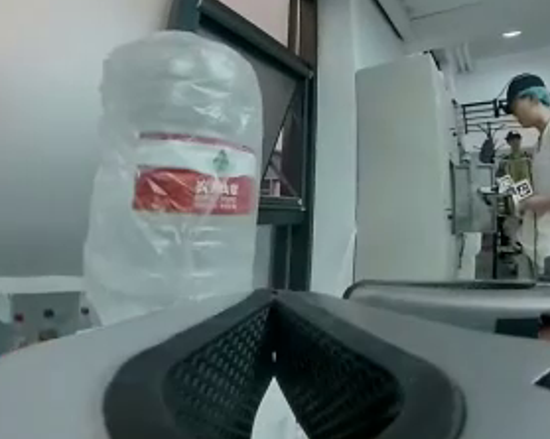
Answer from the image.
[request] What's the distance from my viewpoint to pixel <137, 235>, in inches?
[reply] 14.0 inches.
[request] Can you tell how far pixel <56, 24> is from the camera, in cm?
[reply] 66.2 centimeters.
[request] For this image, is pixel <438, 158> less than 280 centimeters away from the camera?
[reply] Yes.
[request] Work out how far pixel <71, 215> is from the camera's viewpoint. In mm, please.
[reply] 819 millimeters.
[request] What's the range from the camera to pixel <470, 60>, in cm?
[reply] 630.0 centimeters.
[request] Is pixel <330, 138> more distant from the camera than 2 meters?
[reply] No.
